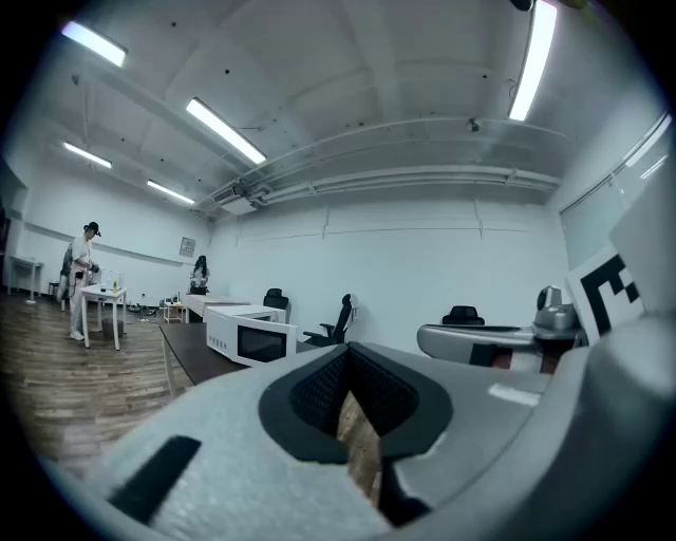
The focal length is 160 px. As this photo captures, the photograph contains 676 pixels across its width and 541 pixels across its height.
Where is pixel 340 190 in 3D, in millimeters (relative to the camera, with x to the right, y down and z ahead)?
(-12, -1246, 2392)

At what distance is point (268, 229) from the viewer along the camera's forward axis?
11.028ft

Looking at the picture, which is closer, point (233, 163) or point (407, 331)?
point (407, 331)

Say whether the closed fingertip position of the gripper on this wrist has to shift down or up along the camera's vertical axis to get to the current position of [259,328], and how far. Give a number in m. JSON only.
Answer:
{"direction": "down", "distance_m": 0.230}

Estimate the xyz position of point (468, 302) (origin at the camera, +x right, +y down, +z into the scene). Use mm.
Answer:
(1717, 459, 1804)

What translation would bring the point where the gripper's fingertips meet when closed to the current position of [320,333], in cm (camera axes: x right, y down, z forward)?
(-35.1, 101.2, 240.2)

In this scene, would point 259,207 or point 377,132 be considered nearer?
point 377,132

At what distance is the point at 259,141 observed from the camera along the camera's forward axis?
7.349ft

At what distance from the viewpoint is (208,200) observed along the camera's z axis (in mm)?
3483

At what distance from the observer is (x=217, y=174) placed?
2787 millimetres

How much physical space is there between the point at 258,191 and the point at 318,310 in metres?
2.638

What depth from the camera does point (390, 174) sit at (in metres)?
1.893

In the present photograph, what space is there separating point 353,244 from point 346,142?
69.02 inches

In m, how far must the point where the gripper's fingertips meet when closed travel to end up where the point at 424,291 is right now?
2.266

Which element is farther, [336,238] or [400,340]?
[336,238]

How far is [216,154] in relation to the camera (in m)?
2.017

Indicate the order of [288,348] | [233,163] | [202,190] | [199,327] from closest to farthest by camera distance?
[288,348] < [199,327] < [233,163] < [202,190]

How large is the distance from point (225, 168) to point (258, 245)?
1884 mm

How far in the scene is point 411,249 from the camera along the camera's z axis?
2.202 m

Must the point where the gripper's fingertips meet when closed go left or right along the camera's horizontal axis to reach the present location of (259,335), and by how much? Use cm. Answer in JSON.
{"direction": "left", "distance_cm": 40.3}

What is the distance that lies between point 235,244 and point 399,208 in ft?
13.296

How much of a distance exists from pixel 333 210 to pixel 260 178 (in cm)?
174.4

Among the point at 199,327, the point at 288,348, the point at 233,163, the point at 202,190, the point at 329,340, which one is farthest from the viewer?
the point at 202,190

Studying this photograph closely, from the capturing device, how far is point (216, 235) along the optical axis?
4350 millimetres

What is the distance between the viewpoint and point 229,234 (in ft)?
13.106

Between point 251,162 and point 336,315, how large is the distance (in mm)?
3254

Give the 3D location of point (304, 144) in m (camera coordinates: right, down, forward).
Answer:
(-0.655, -2.232, 2.393)
